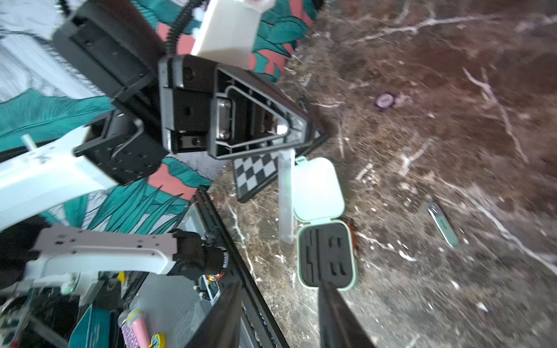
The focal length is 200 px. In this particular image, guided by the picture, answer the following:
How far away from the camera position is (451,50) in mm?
356

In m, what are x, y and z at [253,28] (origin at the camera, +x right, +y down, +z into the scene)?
(-0.019, -0.100, 0.149)

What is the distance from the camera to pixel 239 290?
0.089m

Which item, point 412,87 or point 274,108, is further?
point 412,87

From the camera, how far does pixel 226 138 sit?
0.487 ft

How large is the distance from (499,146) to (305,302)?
368 mm

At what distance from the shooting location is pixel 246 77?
133 mm

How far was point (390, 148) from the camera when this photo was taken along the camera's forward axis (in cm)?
36.1

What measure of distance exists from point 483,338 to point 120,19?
458mm

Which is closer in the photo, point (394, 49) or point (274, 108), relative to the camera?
point (274, 108)

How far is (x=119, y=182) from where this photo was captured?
20.6cm

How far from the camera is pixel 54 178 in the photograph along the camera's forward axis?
0.636 ft

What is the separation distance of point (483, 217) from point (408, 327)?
0.168 meters

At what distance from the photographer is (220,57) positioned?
0.151 m

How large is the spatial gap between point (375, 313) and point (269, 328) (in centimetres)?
20.8

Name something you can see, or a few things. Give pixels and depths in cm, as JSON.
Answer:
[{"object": "small purple sticker", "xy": [385, 100], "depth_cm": 39.9}]

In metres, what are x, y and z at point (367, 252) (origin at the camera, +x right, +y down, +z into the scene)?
(0.146, 0.121, 0.325)
